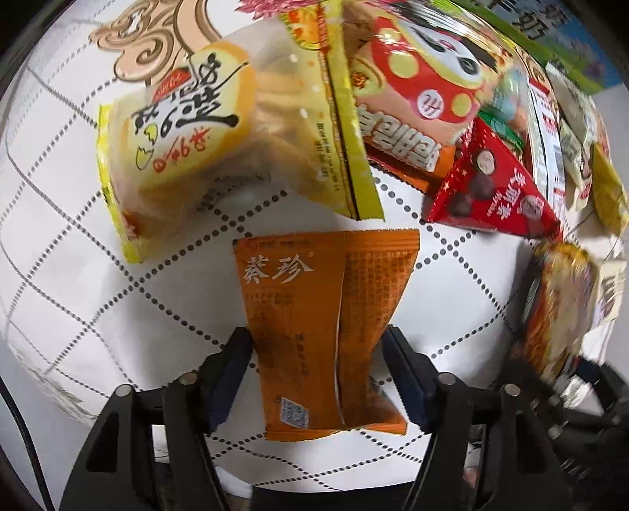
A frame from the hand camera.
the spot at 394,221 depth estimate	0.108 m.
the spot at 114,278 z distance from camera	0.108 m.
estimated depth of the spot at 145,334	0.115 m.
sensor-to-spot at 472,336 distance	0.124 m.
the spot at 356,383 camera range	0.107 m.
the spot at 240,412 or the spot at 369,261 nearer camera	The spot at 369,261.
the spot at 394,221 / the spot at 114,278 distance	0.160 m.
